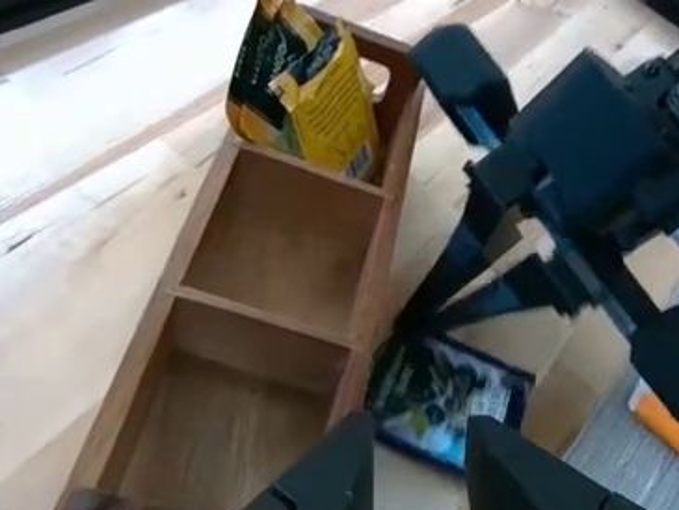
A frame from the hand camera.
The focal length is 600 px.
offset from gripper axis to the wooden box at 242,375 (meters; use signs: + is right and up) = (-0.065, -0.041)
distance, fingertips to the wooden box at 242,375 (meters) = 0.149
